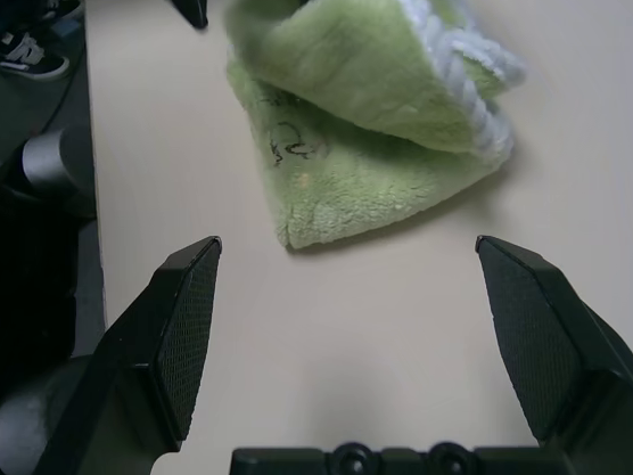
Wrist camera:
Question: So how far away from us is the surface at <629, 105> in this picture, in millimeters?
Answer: 220 millimeters

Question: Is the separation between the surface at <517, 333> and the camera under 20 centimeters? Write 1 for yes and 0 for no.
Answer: 1

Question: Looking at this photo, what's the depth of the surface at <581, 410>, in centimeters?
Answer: 7.9 centimeters

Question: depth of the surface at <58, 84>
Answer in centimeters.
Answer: 117.6 centimeters

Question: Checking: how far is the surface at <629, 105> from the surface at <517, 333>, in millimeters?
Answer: 183 millimeters

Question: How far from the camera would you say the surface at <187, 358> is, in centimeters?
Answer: 9.9 centimeters

